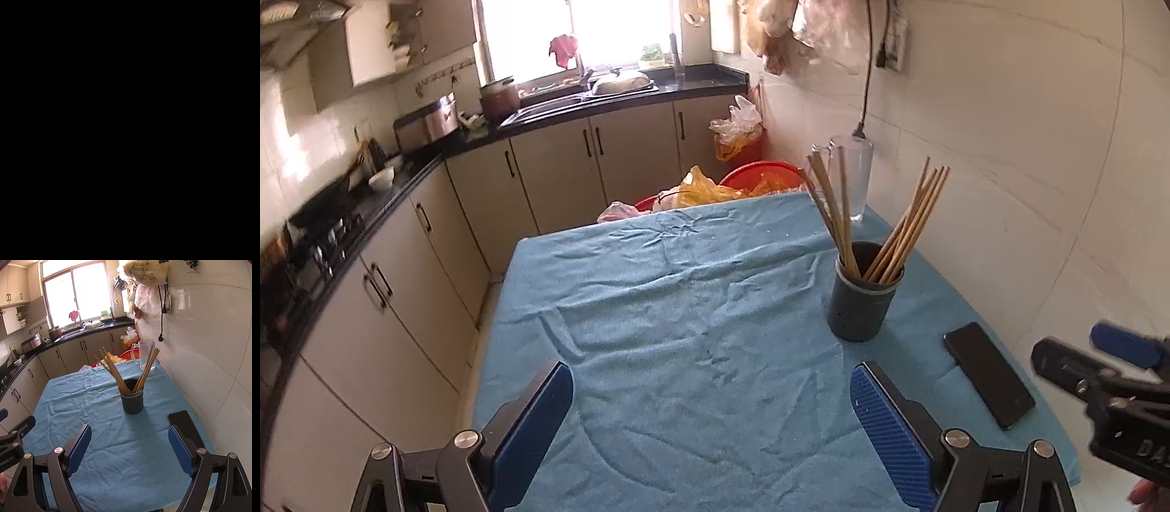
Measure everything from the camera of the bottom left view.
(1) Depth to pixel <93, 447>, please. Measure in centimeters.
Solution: around 32.4 cm
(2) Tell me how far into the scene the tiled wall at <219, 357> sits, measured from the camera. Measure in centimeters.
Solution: around 32.1 cm
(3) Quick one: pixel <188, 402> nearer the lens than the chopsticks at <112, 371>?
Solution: no
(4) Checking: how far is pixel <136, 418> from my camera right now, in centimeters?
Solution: around 39.5 cm
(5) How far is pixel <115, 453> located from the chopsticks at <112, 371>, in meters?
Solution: around 0.245 m
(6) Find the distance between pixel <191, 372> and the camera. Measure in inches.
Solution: around 20.6 in
